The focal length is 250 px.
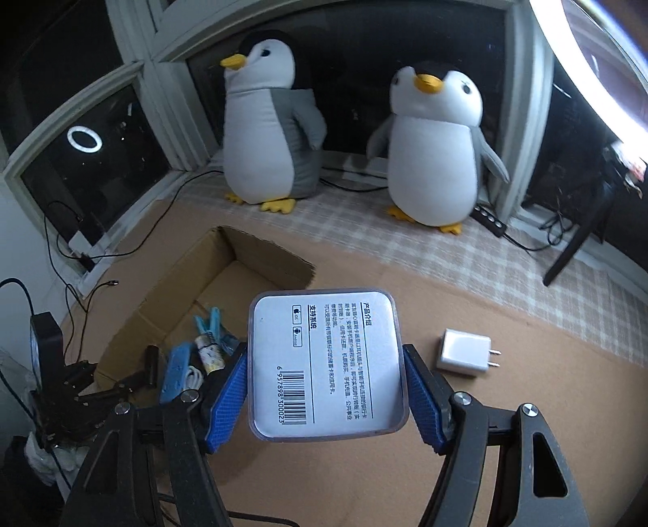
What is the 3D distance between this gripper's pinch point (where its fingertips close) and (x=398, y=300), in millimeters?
149

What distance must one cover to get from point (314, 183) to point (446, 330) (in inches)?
11.40

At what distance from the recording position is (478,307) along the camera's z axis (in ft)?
0.765

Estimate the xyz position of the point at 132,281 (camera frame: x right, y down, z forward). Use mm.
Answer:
(-349, 0, 354)

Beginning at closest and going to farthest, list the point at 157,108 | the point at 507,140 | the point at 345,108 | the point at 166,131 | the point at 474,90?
the point at 474,90 < the point at 507,140 < the point at 345,108 < the point at 157,108 < the point at 166,131

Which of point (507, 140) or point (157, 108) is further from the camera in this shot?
point (157, 108)

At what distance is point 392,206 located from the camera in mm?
334

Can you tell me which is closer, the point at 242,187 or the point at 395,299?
the point at 395,299

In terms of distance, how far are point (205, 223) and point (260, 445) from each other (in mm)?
368

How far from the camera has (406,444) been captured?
0.173 meters

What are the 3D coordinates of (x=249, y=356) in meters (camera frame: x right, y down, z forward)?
(-0.032, 0.031, 0.098)

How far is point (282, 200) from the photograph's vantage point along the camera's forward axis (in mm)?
387

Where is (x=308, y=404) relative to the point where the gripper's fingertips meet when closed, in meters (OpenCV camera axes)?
(-0.008, 0.012, -0.039)

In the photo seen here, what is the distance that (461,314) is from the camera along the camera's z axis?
0.233m

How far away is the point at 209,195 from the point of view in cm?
46.8

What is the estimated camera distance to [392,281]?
10.67 inches

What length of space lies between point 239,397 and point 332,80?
1.428 ft

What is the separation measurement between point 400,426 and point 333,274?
0.215 meters

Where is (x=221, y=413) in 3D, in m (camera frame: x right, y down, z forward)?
(-0.035, 0.045, 0.072)

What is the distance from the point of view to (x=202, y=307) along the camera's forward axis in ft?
0.943

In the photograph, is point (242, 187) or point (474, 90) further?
point (242, 187)

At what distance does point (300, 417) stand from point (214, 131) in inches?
27.43

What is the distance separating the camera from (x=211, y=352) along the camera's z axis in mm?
226

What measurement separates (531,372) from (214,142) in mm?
784

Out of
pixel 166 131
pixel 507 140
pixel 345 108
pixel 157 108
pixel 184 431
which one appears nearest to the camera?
pixel 184 431

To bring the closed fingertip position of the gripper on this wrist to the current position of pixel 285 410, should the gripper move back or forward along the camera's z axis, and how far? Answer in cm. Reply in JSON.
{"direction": "back", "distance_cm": 4.0}

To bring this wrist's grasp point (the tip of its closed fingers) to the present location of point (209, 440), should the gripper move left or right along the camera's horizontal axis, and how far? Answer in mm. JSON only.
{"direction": "left", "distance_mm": 36}
